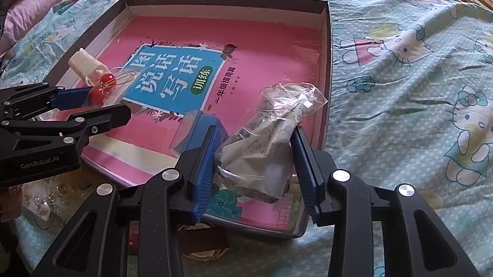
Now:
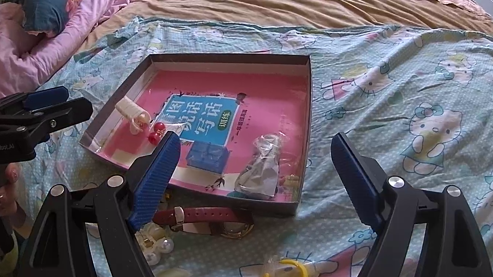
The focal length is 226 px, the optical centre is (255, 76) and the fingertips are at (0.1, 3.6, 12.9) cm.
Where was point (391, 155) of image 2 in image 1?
[432, 155]
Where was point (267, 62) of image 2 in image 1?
[269, 7]
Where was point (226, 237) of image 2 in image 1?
[189, 258]
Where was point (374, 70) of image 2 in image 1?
[408, 34]
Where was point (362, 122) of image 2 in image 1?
[398, 101]
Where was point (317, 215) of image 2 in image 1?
[325, 242]
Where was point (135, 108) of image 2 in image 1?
[91, 62]
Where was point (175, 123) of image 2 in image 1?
[137, 82]
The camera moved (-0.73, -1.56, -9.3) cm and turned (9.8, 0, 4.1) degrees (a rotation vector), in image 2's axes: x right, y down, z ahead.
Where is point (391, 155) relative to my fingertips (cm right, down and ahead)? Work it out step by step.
In image 1: (432, 155)
Lens distortion: too large to triangulate
Depth: about 21.4 cm
Right of the camera: about 15.6 cm
Down from the camera: about 9.1 cm
Offset = (right, down, depth) - fingertips = (15.6, 9.1, 21.4) - (0.1, 3.6, 12.9) = (15.5, 5.5, 8.5) cm
Would closing now pinch that exact spot? no
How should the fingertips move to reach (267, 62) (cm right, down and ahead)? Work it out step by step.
In image 1: (269, 7)
Lens distortion: too large to triangulate
Depth: about 35.7 cm
Right of the camera = (x - centre x) * depth / focal length = (267 - 255) * 35.7 / 226 = 1.9 cm
Down from the camera = (y - centre y) * depth / focal length = (62 - 76) * 35.7 / 226 = -2.2 cm
Offset = (right, down, depth) - fingertips = (1.9, -2.2, 35.7) - (0.1, 3.6, 12.9) = (1.8, -5.8, 22.8) cm
Would closing now pinch that exact spot? no
